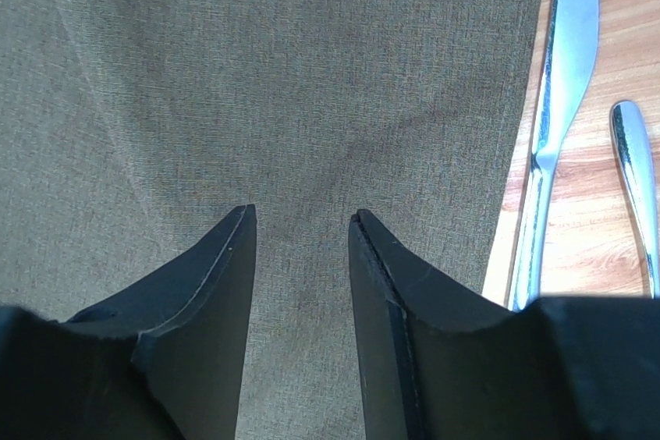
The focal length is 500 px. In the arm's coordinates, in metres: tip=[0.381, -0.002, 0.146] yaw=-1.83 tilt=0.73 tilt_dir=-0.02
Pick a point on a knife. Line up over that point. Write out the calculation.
Knife: pixel (558, 53)
Where the gripper would land: (353, 147)
Gap right in the picture ~ 0.100 m
Gap up in the picture ~ 0.049 m
Picture right, in the arm's axes = (cos(yaw), sin(yaw)) = (cos(-1.83), sin(-1.83)) = (-0.256, -0.967)
Picture up, in the arm's axes = (-sin(yaw), cos(yaw)) = (0.967, -0.256)
Move = gap right * picture right + gap up * picture up = 0.100 * (-0.256, -0.967) + 0.049 * (0.967, -0.256) = (0.022, -0.109) m
Goal = tip + move = (0.381, -0.002) + (0.022, -0.109) = (0.403, -0.111) m
Distance to move = sqrt(0.022**2 + (-0.109)**2) = 0.111 m
Lined up before moving (within 0.02 m)? 0.111 >= 0.02, so no
